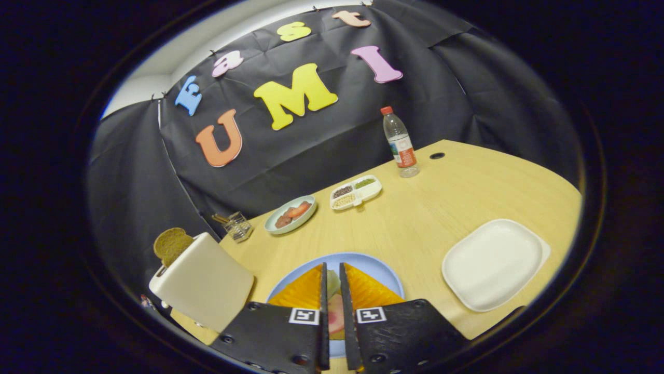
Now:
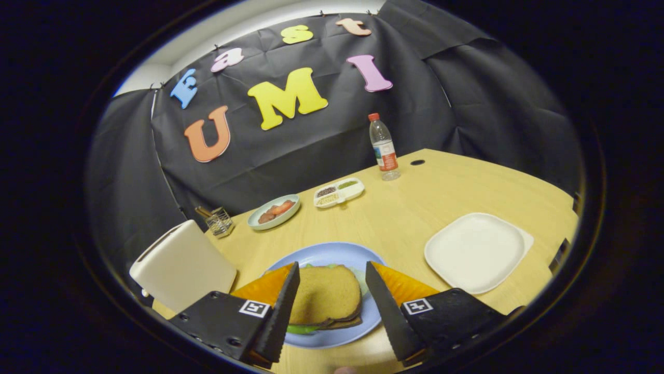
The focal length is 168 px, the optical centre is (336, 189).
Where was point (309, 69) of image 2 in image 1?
[313, 65]
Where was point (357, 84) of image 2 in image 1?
[366, 76]
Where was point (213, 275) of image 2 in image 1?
[232, 283]
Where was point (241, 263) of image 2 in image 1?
[258, 270]
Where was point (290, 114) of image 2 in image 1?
[300, 112]
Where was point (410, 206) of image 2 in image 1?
[429, 208]
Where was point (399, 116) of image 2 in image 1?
[414, 106]
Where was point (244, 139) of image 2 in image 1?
[256, 141]
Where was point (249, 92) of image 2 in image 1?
[255, 94]
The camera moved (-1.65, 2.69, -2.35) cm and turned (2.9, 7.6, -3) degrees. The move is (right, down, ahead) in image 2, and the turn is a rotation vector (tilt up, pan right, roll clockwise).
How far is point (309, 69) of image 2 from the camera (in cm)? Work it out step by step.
Same point in image 1: (313, 65)
Lens distortion: too large to triangulate
Estimated depth ≈ 65.9 cm
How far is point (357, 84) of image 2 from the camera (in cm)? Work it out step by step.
Same point in image 1: (366, 76)
Lens distortion: too large to triangulate
Estimated depth ≈ 70.4 cm
